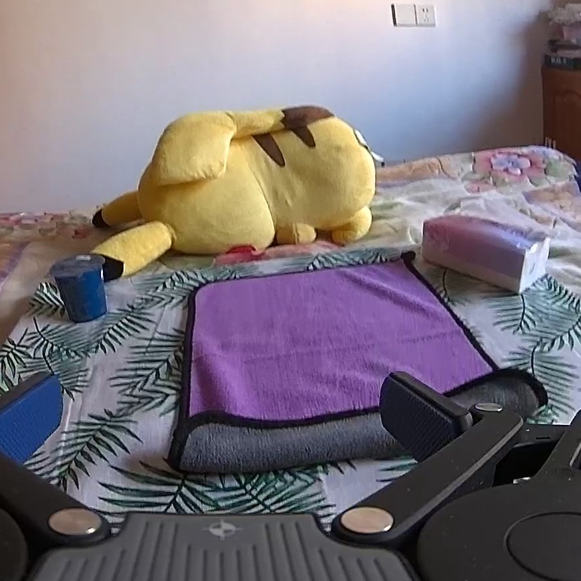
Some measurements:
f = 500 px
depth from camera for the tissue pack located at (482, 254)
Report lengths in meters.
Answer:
0.539 meters
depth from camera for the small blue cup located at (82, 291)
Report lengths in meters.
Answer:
0.557 meters
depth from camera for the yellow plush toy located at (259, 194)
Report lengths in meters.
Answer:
0.752 meters
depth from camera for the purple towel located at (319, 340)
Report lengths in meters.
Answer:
0.475 meters
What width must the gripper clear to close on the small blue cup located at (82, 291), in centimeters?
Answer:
5.7 centimeters
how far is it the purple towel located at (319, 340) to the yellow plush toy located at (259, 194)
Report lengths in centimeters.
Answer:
33.2 centimeters
